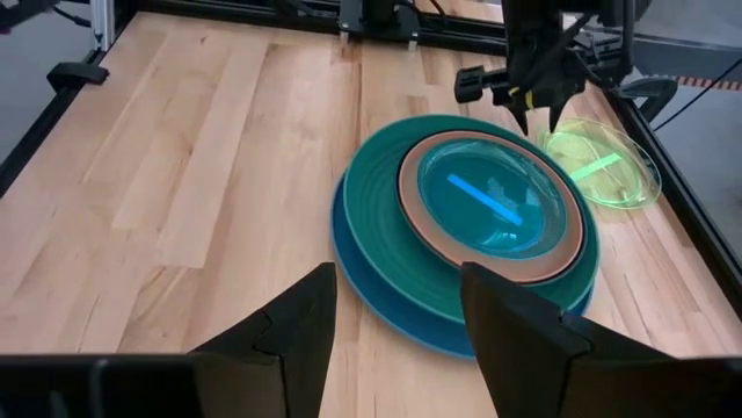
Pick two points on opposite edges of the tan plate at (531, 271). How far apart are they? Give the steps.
Actual size ≈ 18.8 cm
Opposite edges: (398, 179), (582, 230)
Size in the image = sqrt((582 - 398)^2 + (230 - 179)^2) = 191 px
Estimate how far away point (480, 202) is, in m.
0.38
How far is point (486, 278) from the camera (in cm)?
9.3
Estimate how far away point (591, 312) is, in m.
0.35
